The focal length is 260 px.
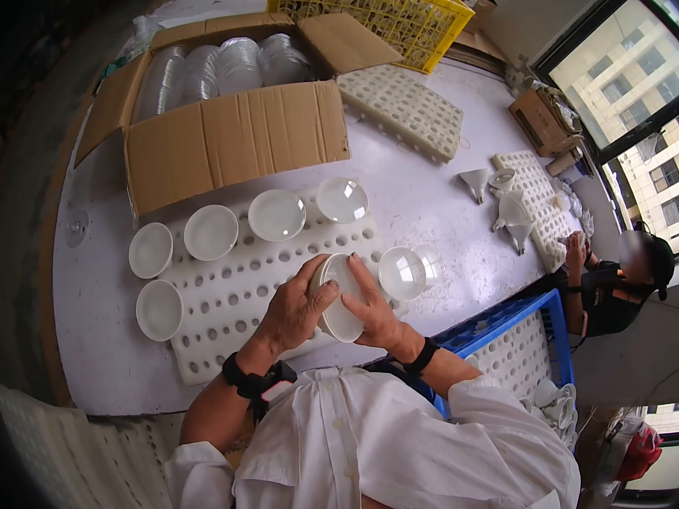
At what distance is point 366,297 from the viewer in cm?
35.4

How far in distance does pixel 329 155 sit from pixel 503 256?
675 millimetres

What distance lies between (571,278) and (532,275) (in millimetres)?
167

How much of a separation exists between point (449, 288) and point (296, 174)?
530 millimetres

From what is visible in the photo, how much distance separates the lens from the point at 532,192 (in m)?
0.883

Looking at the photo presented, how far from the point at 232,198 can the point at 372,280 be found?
1.475 feet

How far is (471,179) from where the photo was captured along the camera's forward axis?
2.638 ft

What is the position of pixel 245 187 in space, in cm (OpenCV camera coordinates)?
(-24.6, -17.2, 63.6)

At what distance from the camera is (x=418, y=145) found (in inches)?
31.29

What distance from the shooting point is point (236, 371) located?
0.263 meters

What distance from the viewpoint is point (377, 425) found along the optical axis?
0.253 metres

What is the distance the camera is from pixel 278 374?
30.7cm

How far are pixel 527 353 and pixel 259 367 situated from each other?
2.762 feet

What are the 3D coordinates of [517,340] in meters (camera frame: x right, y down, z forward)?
(0.570, 0.283, 0.666)

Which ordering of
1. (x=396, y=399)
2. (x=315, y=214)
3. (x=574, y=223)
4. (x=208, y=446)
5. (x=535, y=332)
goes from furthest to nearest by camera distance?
(x=574, y=223) > (x=535, y=332) > (x=315, y=214) > (x=396, y=399) > (x=208, y=446)

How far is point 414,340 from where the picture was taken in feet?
1.272

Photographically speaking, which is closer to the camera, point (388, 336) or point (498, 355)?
point (388, 336)

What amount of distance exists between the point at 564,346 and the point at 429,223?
0.711 meters

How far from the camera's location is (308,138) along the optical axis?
509 mm

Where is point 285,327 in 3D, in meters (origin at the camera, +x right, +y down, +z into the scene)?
(-0.059, 0.078, 0.272)

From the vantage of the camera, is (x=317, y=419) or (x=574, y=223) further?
(x=574, y=223)

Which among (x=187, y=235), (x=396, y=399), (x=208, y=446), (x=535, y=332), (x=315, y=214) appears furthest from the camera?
(x=535, y=332)

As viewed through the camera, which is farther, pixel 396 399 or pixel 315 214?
pixel 315 214
